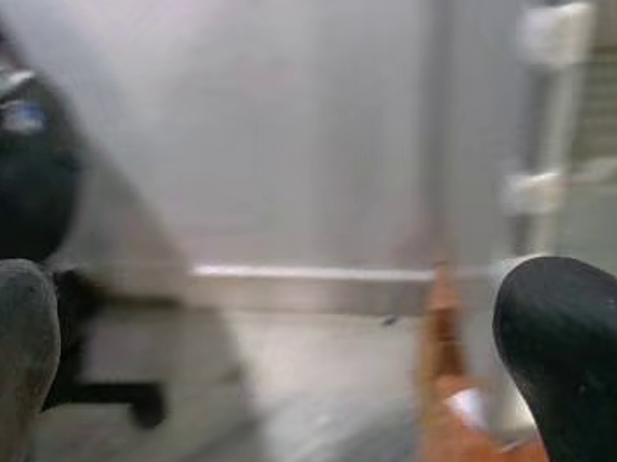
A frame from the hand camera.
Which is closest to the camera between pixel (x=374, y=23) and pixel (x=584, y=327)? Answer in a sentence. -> In the comparison between pixel (x=374, y=23) and pixel (x=584, y=327), the closer to the camera is pixel (x=584, y=327).
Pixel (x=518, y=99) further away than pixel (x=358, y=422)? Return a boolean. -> False
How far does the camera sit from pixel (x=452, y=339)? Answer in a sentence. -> The distance between the camera and pixel (x=452, y=339) comes out to 36.0 inches.
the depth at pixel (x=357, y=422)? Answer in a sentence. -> The photo places pixel (x=357, y=422) at a depth of 40.9 inches.
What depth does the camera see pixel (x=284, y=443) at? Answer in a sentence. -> Measured from the camera, pixel (x=284, y=443) is 40.1 inches away.
